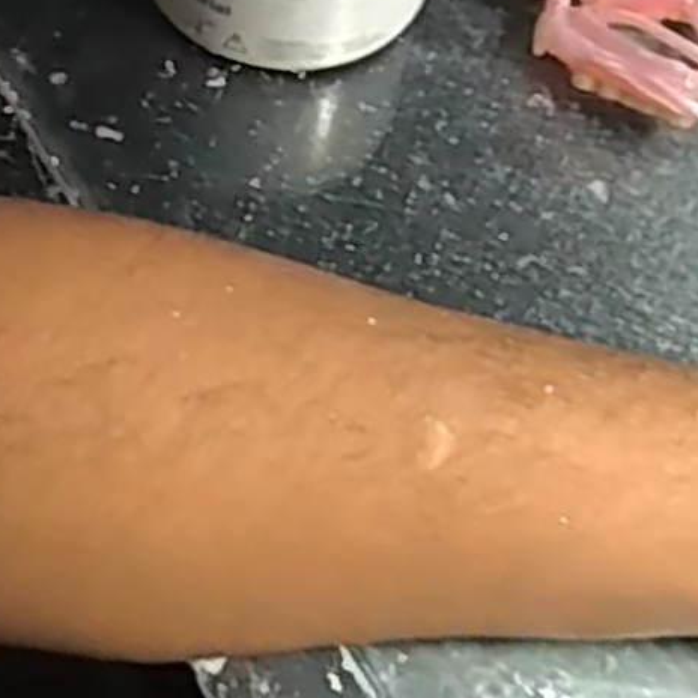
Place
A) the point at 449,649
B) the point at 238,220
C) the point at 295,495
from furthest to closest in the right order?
the point at 238,220 > the point at 449,649 > the point at 295,495

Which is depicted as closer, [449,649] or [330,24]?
[449,649]

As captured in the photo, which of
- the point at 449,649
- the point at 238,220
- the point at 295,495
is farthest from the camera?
the point at 238,220

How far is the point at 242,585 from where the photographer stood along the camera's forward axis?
21.4 centimetres

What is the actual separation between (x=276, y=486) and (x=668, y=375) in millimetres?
80

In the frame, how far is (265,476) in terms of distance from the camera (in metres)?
0.209

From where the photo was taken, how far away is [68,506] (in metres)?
0.203

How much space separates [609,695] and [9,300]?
0.514 feet

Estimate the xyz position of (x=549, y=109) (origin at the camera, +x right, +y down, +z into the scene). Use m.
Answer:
(0.058, -0.071, 0.331)

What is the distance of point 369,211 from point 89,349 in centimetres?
12.3

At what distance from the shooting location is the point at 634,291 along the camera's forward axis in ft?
1.014

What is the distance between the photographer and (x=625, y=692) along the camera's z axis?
0.266 metres

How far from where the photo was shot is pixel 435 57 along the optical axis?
13.12 inches

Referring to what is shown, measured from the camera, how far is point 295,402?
0.212 metres

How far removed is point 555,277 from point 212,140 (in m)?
0.101

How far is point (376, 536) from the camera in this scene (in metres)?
0.213

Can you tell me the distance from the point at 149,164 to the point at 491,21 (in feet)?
0.388

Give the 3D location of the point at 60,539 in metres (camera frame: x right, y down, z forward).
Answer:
(-0.053, 0.035, 0.205)

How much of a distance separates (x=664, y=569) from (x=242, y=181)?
0.483 feet

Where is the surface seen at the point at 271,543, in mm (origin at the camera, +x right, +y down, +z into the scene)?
(-15, 35, 211)

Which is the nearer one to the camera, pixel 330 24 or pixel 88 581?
pixel 88 581

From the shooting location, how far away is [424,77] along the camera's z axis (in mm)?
330
